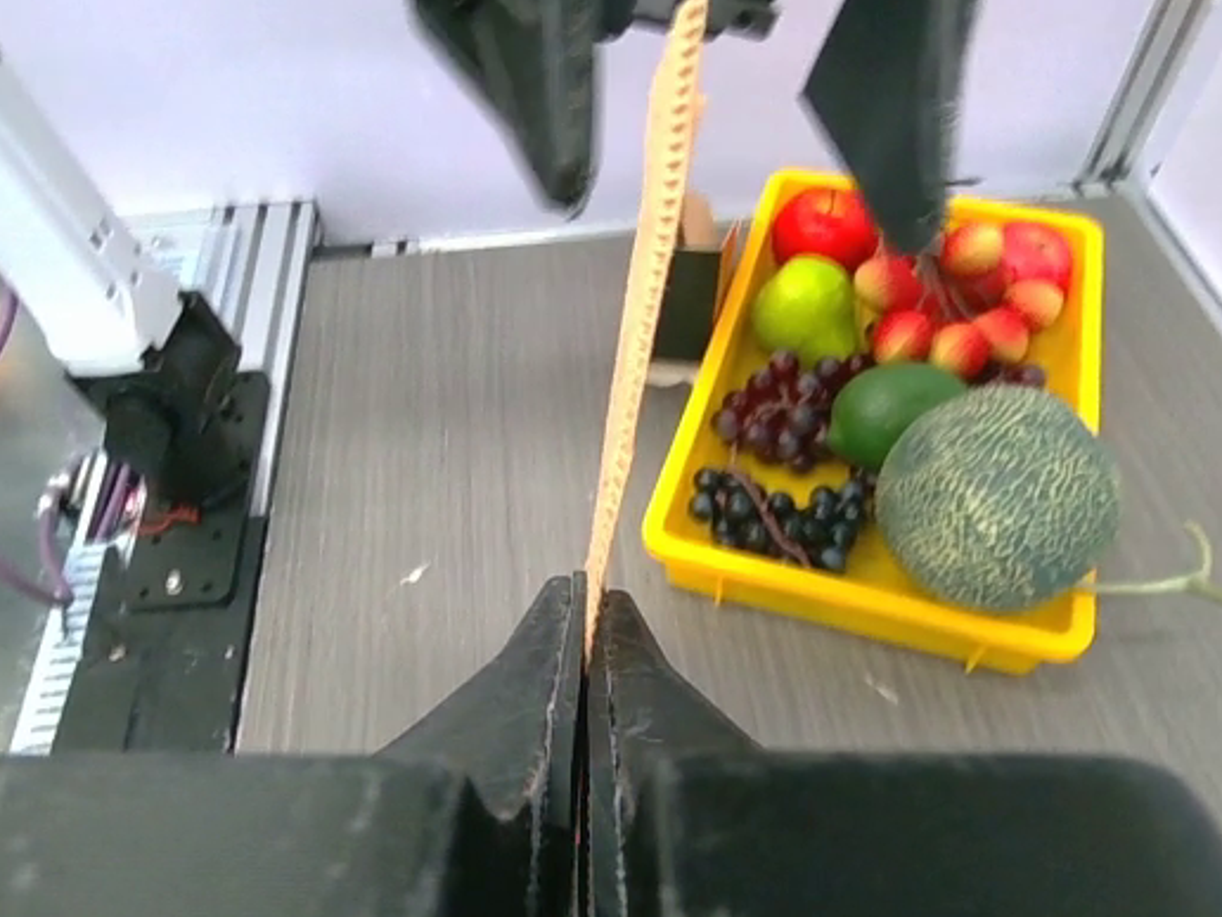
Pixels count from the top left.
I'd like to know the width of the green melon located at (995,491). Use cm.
around 11.0 cm
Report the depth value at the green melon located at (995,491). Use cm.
around 44.1 cm
